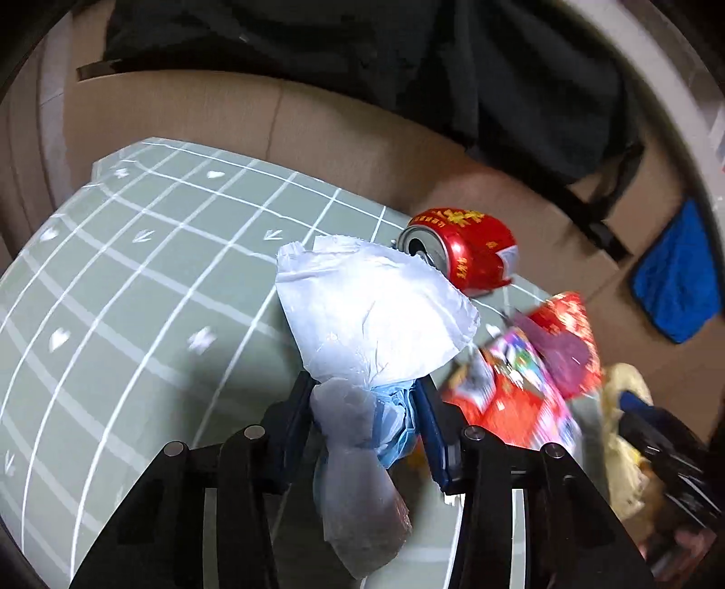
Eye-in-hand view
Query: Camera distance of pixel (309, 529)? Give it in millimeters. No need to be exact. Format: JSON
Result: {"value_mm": 94}
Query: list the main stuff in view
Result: gripper jaws, crumpled white plastic, can, colorful wrappers, grid-patterned surface, black fabric, blue cloth
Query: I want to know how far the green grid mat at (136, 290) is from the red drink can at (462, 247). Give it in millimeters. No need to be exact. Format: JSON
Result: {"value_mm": 212}
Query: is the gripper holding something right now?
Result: Yes, its jaws are closed around a piece of crumpled white and light blue plastic.
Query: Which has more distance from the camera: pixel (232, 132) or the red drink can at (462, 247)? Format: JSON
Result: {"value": "pixel (232, 132)"}
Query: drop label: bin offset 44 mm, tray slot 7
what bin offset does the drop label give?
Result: The bin offset is 44 mm.
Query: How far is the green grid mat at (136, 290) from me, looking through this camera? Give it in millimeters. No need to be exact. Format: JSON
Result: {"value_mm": 127}
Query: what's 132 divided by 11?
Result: 132 divided by 11 is 12.
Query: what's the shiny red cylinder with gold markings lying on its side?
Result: It's a drink can.
